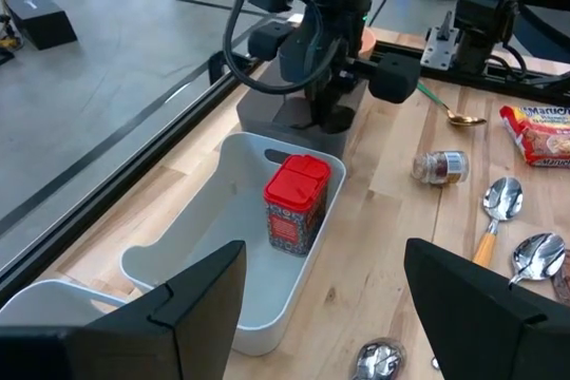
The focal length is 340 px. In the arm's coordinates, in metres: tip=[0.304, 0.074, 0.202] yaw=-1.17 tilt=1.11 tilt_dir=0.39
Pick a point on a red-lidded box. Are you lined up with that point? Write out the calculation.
Red-lidded box: pixel (295, 194)
Where the gripper would land, going straight down: below the picture
Offset right in the picture ≈ -0.009 m
Offset up in the picture ≈ 0.150 m
Picture right, in the arm's axes = (cos(yaw), sin(yaw)) = (cos(-1.17), sin(-1.17)) = (0.390, -0.921)
Picture up, in the arm's axes = (-sin(yaw), cos(yaw)) = (0.921, 0.390)
Move = offset right · picture right + offset up · picture up = -0.009 · (0.390, -0.921) + 0.150 · (0.921, 0.390) = (0.135, 0.067) m
Target = tip + move = (0.304, 0.074) + (0.135, 0.067) = (0.439, 0.141) m
Length of the move = √(0.135² + 0.067²) = 0.151 m
Lined up (within 0.02 m)? 0.151 ≥ 0.02, so no
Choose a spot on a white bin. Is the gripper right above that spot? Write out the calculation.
White bin: pixel (222, 217)
Where the gripper would land, going straight down: below the picture
Offset right in the picture ≈ -0.093 m
Offset up in the picture ≈ 0.189 m
Picture right, in the arm's axes = (cos(yaw), sin(yaw)) = (cos(-1.17), sin(-1.17)) = (0.390, -0.921)
Picture up, in the arm's axes = (-sin(yaw), cos(yaw)) = (0.921, 0.390)
Move = offset right · picture right + offset up · picture up = -0.093 · (0.390, -0.921) + 0.189 · (0.921, 0.390) = (0.138, 0.159) m
Target = tip + move = (0.304, 0.074) + (0.138, 0.159) = (0.442, 0.233) m
Length of the move = √(0.138² + 0.159²) = 0.211 m
Lined up (within 0.02 m)? 0.211 ≥ 0.02, so no
